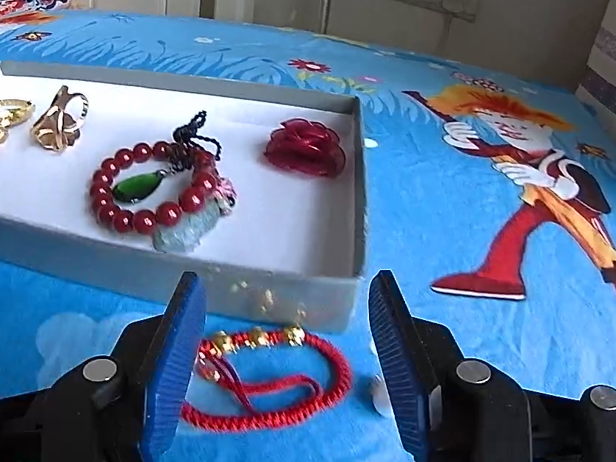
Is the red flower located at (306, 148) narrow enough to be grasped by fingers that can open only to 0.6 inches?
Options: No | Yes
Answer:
No
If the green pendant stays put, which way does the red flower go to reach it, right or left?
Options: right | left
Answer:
left
